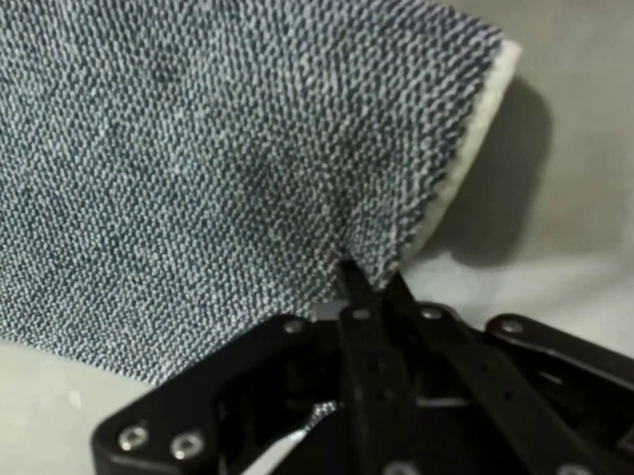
depth at point (276, 433) = 11.6 centimetres
sensor-to-point (354, 117) distance = 14.6 centimetres
lens-to-point (368, 127) distance = 14.6 centimetres
point (597, 179) distance to camera = 16.9 centimetres
point (365, 94) range from camera = 14.4 centimetres
point (223, 418) z distance from camera = 9.4 centimetres
distance point (276, 433) to point (223, 418) = 2.6 centimetres
point (257, 161) camera distance = 15.8 centimetres
